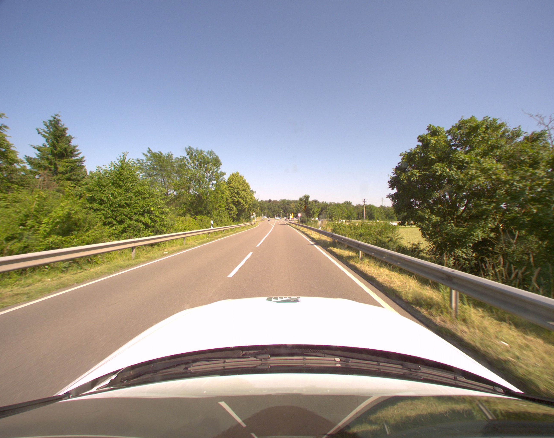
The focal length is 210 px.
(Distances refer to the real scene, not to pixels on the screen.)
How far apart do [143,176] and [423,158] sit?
1433cm

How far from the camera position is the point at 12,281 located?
5514mm

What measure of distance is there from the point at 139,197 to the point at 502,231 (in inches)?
627

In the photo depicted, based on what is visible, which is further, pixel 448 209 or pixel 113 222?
pixel 113 222

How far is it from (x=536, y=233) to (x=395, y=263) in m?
3.86

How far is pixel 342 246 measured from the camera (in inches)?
483

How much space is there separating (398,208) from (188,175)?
19.5m

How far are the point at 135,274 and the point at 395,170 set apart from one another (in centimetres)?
1034

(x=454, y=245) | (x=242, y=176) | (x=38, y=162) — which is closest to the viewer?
(x=454, y=245)

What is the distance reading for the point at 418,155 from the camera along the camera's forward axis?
7.93 m

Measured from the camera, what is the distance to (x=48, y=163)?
26.4 m

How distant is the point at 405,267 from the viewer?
14.0 feet

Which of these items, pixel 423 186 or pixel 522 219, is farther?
pixel 423 186

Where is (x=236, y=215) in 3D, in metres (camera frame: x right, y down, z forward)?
(-7.13, -0.54, 36.39)

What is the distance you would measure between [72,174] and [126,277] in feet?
101

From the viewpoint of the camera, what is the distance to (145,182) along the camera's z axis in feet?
41.3

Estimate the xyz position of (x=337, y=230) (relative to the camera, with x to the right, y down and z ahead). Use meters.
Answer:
(6.80, 1.23, 23.44)

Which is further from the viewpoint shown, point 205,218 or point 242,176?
point 242,176

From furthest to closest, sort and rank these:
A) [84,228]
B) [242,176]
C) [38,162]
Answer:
[242,176] → [38,162] → [84,228]

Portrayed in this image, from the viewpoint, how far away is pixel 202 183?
22.2 meters

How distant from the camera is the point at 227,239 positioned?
1593cm

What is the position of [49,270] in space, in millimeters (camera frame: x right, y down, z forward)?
(-6947, 1545, 6467)

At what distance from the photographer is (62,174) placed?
2687 cm
